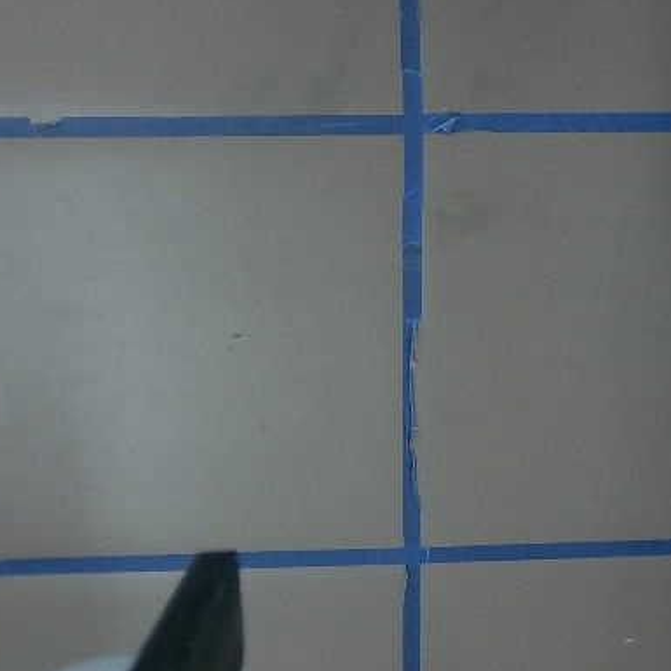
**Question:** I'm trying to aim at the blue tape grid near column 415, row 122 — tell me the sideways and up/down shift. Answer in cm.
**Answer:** 1.6 left, 10.5 up

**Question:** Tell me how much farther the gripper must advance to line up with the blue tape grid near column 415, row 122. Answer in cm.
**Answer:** 26.5

